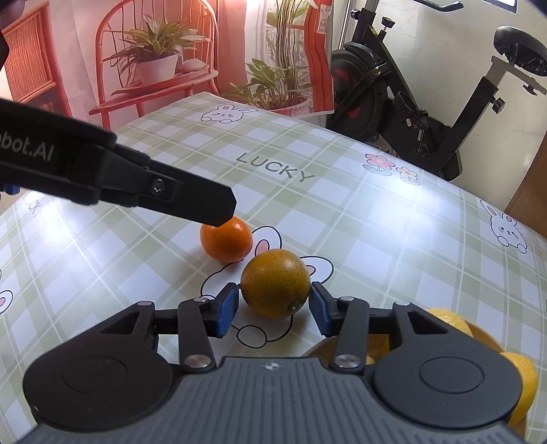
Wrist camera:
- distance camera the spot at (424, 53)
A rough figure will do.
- 32 inches
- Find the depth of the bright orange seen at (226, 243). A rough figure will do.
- 7 inches
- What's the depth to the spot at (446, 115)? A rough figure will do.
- 35 inches
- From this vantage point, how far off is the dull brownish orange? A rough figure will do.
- 5 inches
